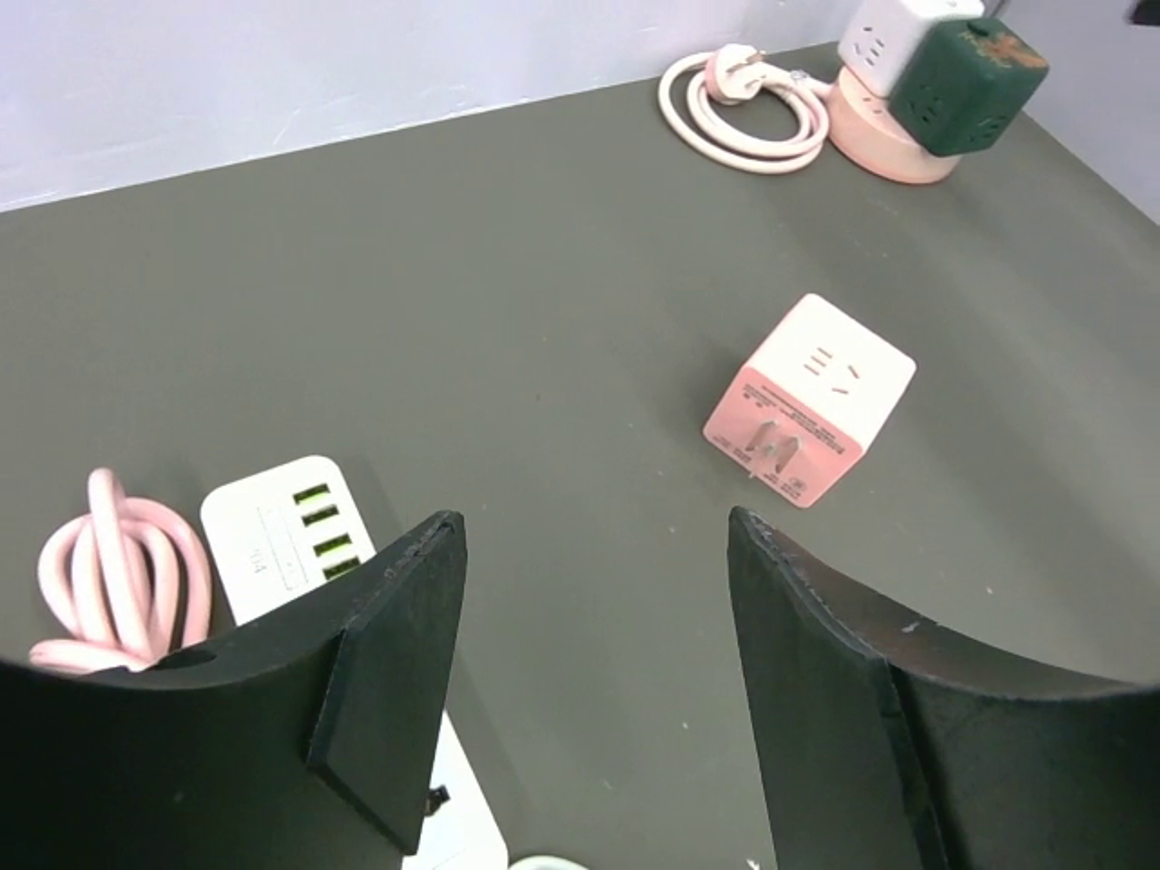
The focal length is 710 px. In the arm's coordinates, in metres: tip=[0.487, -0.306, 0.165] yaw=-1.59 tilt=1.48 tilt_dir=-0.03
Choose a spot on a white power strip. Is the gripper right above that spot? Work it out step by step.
White power strip: pixel (283, 526)
Where the gripper would land: (526, 698)
Offset right in the image ≈ -0.092 m
Offset up in the image ≈ 0.044 m
Image right, in the arm's axes = (cos(yaw), sin(yaw)) = (cos(-1.59), sin(-1.59)) = (-0.019, -1.000)
Image up, in the arm's axes = (-sin(yaw), cos(yaw)) = (1.000, -0.019)
Move = offset right × image right + offset up × image up = -0.092 × (-0.019, -1.000) + 0.044 × (1.000, -0.019) = (0.046, 0.091) m
New position = tip + move = (0.487, -0.306) + (0.046, 0.091) = (0.533, -0.215) m
Length of the move = √(0.046² + 0.091²) = 0.102 m
Lined up (within 0.02 m)? 0.102 ≥ 0.02, so no
